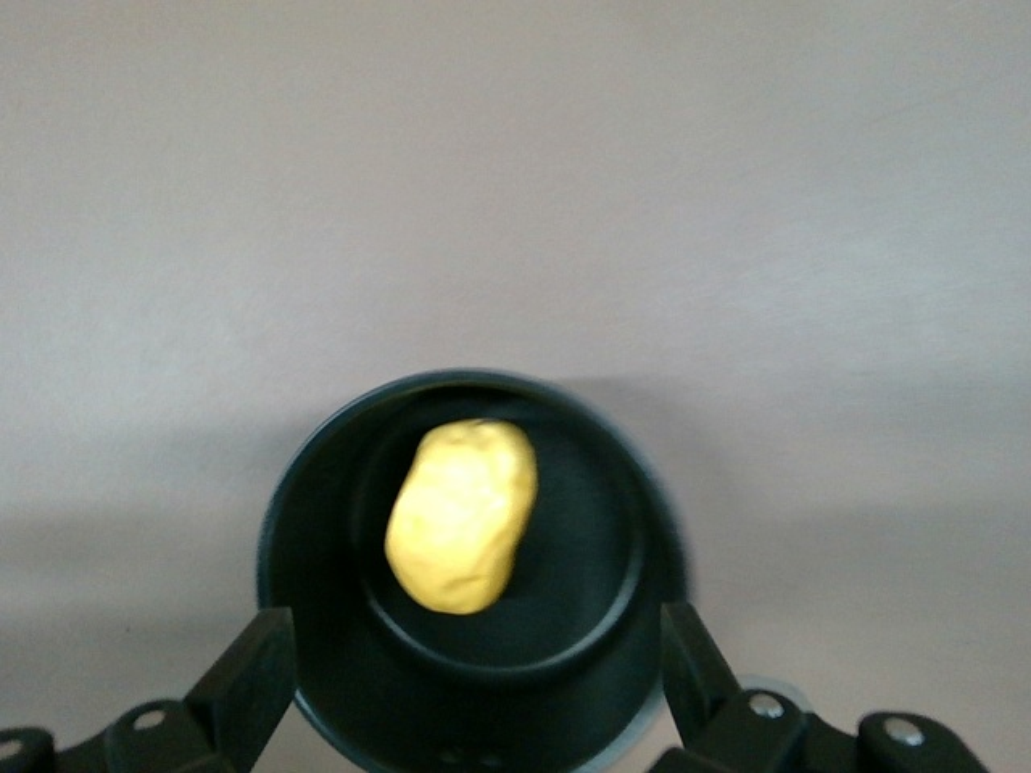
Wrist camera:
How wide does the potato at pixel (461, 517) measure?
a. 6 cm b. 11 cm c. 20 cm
a.

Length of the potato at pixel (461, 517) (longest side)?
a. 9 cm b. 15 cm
a.

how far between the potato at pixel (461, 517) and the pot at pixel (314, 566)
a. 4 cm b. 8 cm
b.

